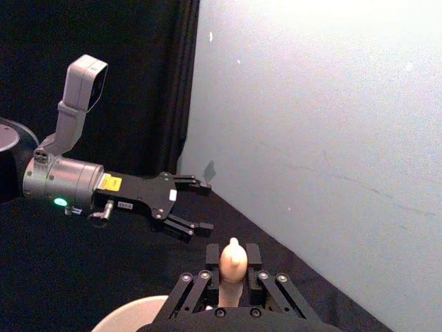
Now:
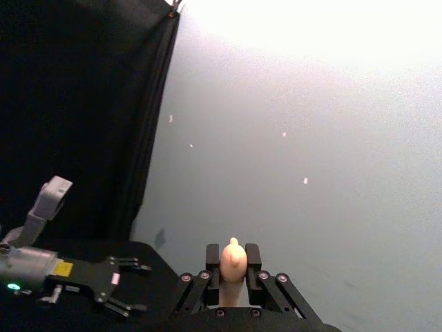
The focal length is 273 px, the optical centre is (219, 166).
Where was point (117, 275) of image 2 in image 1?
[174, 192]
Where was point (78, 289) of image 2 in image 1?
[131, 206]
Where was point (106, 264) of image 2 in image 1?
[160, 180]
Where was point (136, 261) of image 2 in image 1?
[193, 179]
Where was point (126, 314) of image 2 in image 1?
[191, 232]
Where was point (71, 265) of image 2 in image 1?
[120, 179]
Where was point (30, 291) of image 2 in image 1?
[81, 210]
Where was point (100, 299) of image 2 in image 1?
[159, 216]
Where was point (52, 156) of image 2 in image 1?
hidden
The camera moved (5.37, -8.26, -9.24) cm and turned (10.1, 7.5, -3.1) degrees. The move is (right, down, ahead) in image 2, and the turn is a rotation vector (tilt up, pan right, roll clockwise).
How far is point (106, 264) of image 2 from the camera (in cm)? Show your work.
Same point in image 1: (160, 180)
Lens distortion: small
Corrected for the turn = (160, 180) rotated by (-10.1, -7.5, 3.1) degrees = (117, 226)
Shift in y = 226 − 264 = -38 px
Pixels from centre = 226 − 166 = 60 px
Depth = (focal length × move down − pixels from centre × move ahead) / shift = (273 × (-8.26) − 60 × (-9.24)) / (-38) = (-2254.98 − (-554.4)) / (-38) = -1700.58 / (-38) = 44.8 cm
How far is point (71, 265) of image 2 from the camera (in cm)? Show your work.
Same point in image 1: (120, 179)
Lens distortion: small
Corrected for the turn = (120, 179) rotated by (-10.1, -7.5, 3.1) degrees = (72, 224)
Shift in y = 224 − 265 = -41 px
Pixels from centre = 224 − 166 = 58 px
Depth = (focal length × move down − pixels from centre × move ahead) / shift = (273 × (-8.26) − 58 × (-9.24)) / (-41) = (-2254.98 − (-535.92)) / (-41) = -1719.06 / (-41) = 41.9 cm
